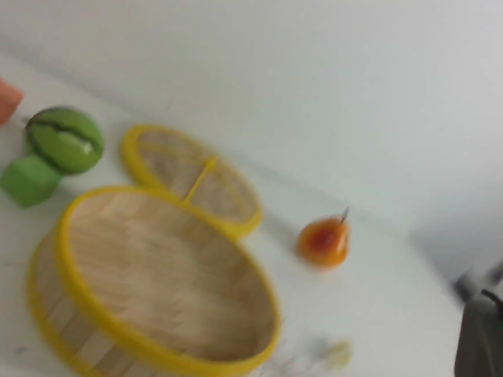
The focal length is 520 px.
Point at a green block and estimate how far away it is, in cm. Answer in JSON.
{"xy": [29, 181], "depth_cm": 48.9}
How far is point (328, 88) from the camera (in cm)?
89.4
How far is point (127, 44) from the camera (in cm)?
74.2
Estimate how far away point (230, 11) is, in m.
0.755
